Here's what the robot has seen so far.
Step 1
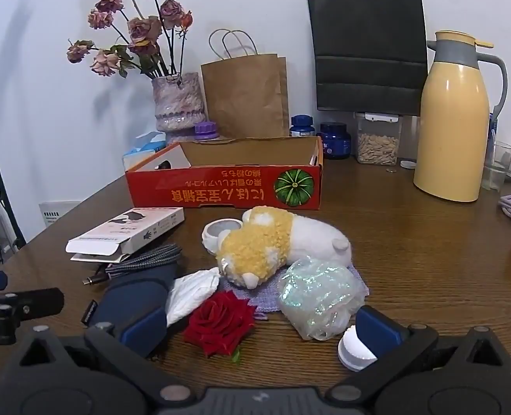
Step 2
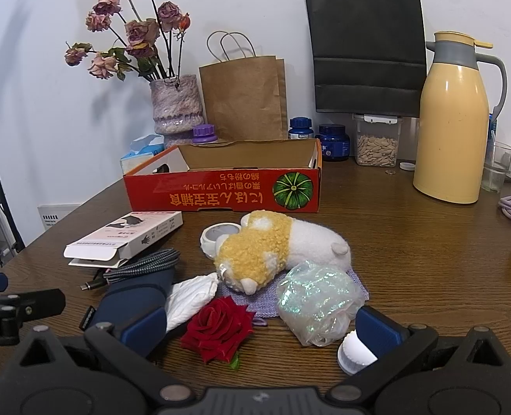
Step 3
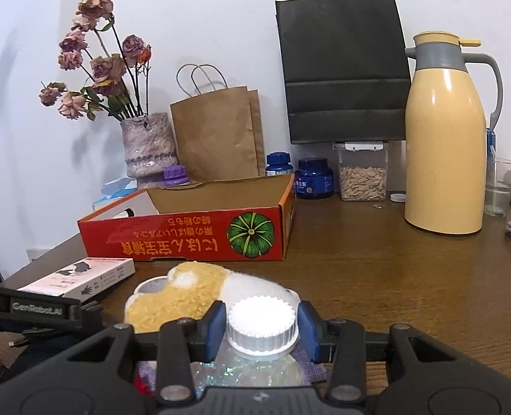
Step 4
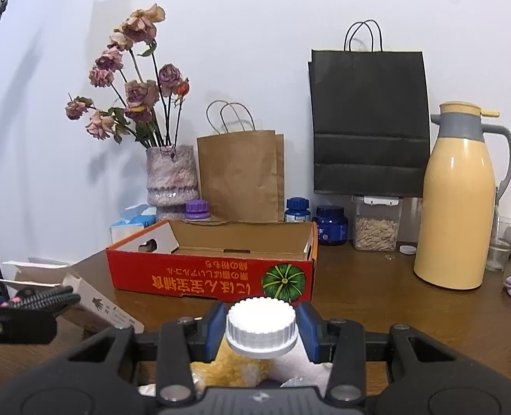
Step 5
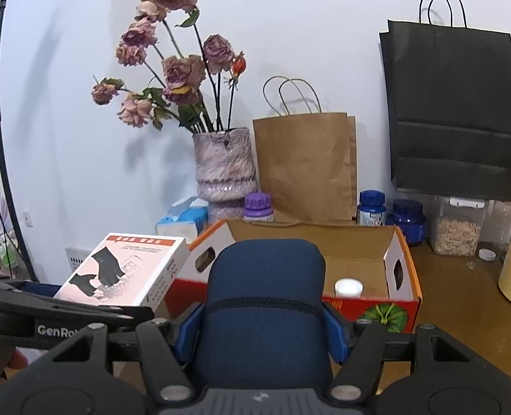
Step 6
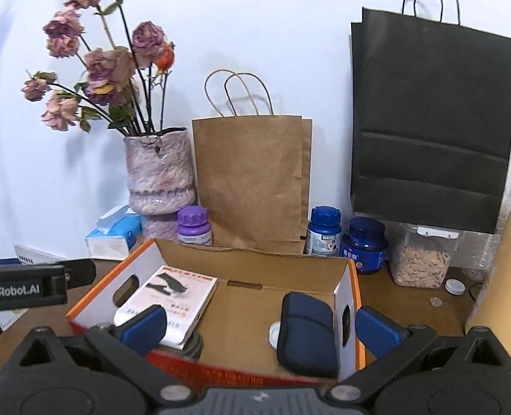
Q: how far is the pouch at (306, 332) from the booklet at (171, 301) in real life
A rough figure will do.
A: 177 millimeters.
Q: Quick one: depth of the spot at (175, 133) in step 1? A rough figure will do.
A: 712 millimeters.
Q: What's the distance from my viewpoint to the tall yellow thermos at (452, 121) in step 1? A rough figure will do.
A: 392 millimeters.
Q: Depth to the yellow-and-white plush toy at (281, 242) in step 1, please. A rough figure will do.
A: 276 millimeters.
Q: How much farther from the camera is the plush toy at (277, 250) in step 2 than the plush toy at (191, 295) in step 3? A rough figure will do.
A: 68 millimeters.
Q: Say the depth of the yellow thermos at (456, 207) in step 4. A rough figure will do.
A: 377 millimeters.
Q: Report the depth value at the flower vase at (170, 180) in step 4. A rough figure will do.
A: 672 millimeters.
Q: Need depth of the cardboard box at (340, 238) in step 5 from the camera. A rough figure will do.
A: 500 millimeters.
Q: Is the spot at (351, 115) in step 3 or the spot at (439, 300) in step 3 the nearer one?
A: The spot at (439, 300) in step 3.
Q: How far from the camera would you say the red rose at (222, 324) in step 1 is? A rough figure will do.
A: 205 millimeters.
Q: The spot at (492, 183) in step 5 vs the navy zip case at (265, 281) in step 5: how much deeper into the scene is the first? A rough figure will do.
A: 275 millimeters.
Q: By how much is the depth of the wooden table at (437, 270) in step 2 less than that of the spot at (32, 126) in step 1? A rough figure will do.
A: 667 millimeters.
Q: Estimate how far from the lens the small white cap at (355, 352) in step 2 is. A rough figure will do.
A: 181 millimeters.
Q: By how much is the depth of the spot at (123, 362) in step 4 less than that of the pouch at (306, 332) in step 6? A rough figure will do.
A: 239 millimeters.
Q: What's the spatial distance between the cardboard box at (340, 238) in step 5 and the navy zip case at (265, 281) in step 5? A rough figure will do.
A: 407 millimeters.
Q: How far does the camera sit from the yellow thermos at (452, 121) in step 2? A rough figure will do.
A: 389 millimeters.
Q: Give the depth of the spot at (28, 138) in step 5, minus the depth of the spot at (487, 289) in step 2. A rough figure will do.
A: 784 millimeters.
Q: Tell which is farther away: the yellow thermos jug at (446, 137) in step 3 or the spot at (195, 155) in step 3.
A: The spot at (195, 155) in step 3.
